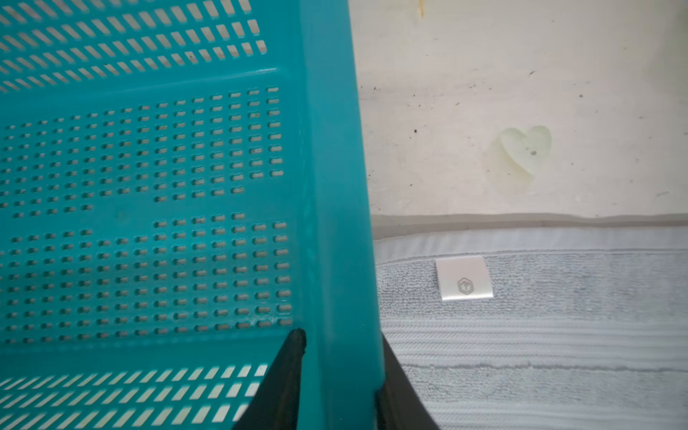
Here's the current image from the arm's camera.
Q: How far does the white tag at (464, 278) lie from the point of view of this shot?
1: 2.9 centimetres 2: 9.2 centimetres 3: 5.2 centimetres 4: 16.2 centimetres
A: 4: 16.2 centimetres
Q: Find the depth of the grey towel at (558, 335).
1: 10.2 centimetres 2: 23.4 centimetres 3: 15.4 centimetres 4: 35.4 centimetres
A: 3: 15.4 centimetres
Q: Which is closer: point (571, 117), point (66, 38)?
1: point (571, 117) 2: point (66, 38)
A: 2: point (66, 38)
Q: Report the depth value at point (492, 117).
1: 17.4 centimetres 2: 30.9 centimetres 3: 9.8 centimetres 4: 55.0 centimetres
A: 1: 17.4 centimetres
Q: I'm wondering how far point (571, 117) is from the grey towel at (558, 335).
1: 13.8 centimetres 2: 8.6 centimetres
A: 1: 13.8 centimetres
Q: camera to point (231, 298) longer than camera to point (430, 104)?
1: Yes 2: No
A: 2: No
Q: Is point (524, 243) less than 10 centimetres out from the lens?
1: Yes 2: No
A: 2: No
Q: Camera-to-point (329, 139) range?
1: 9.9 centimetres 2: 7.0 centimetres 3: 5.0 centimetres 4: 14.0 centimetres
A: 2: 7.0 centimetres
